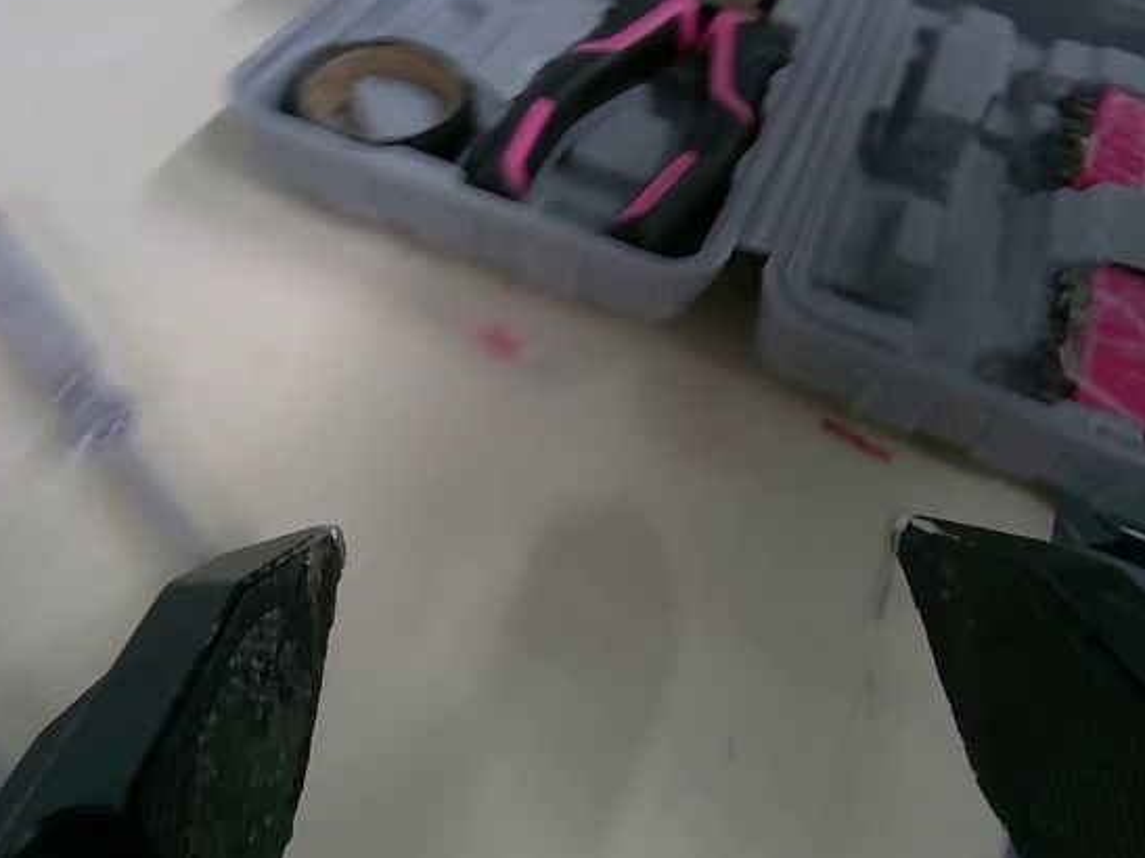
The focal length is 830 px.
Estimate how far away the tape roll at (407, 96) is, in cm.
19.7
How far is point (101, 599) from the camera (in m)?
0.134
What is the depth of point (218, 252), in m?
0.175
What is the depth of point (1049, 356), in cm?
17.1
